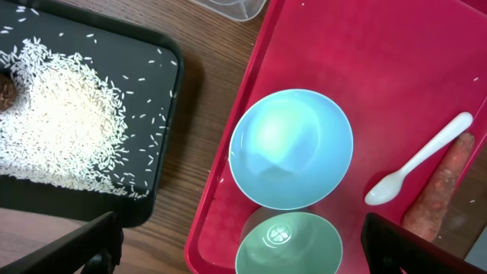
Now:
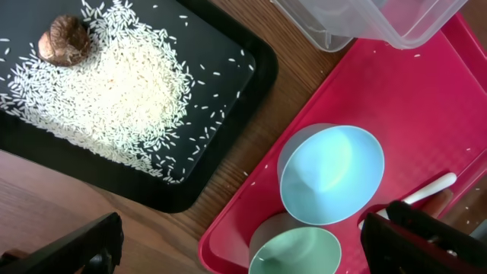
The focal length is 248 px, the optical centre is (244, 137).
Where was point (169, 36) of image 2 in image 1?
[83, 57]
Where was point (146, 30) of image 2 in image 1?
[61, 58]
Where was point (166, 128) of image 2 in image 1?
[113, 145]
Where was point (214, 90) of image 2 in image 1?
[145, 97]
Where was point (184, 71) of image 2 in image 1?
[110, 87]
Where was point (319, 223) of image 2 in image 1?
[296, 206]
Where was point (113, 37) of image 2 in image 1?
[35, 74]
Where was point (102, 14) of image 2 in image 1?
[18, 56]
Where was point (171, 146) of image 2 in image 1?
[125, 162]
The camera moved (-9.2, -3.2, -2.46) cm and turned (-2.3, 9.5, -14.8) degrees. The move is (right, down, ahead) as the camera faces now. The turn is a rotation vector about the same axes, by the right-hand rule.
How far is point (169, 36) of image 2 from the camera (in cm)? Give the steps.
In image 1: (83, 57)
Lens distortion: small
Without the rotation = (83, 57) rotated by (2.3, -9.5, 14.8) degrees = (46, -16)
Shift in x = 46 - 169 = -123 px
Pixels from centre = 46 - 244 = -198 px
Depth = (focal length × move right - pixels from centre × move ahead) / shift = (248 × (-9.2) - (-198) × (-2.46)) / (-123) = (-2281.6 - 487.08) / (-123) = -2768.68 / (-123) = 22.5 cm
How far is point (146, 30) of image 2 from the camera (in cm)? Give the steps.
In image 1: (61, 58)
Lens distortion: small
Without the rotation = (61, 58) rotated by (2.3, -9.5, 14.8) degrees = (18, -23)
Shift in x = 18 - 146 = -128 px
Pixels from centre = 18 - 244 = -226 px
Depth = (focal length × move right - pixels from centre × move ahead) / shift = (248 × (-9.2) - (-226) × (-2.46)) / (-128) = (-2281.6 - 555.96) / (-128) = -2837.56 / (-128) = 22.2 cm
